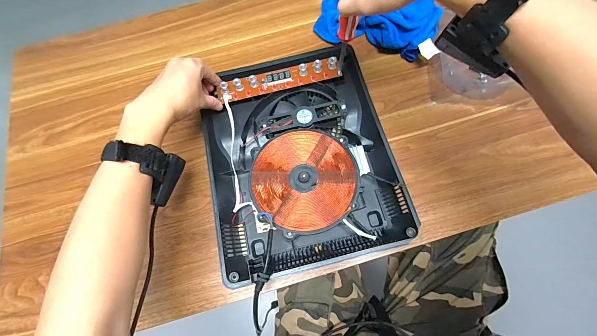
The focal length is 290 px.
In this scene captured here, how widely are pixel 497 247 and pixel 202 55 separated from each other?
2.156ft

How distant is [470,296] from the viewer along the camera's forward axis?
0.497 m

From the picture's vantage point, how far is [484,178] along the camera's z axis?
458mm

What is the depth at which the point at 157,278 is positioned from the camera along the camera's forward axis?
43.5cm

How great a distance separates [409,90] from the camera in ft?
1.725

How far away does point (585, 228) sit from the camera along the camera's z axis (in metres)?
0.363

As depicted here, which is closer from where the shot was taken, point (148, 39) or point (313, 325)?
point (313, 325)

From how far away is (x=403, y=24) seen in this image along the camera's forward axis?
0.504 meters

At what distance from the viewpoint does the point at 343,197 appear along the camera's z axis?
0.406 m

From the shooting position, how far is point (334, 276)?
0.575m

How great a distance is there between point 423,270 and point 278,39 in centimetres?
52.7

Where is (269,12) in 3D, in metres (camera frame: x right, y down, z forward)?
(-0.063, -0.331, 0.608)

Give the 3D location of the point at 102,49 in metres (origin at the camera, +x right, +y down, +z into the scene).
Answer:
(-0.410, -0.248, 0.596)

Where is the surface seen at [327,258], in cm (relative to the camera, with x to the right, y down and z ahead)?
(4.4, 13.4, 42.4)

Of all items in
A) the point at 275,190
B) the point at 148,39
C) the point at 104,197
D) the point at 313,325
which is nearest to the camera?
the point at 104,197

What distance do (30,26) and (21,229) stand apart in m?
1.993

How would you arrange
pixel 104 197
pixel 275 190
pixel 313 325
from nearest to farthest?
pixel 104 197 → pixel 275 190 → pixel 313 325

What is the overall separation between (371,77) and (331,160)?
0.204 m

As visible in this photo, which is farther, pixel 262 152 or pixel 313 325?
pixel 313 325

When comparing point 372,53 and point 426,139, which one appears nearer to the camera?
point 426,139

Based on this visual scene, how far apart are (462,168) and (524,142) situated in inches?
4.37

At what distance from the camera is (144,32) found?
0.602 m

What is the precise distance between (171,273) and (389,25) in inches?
21.89
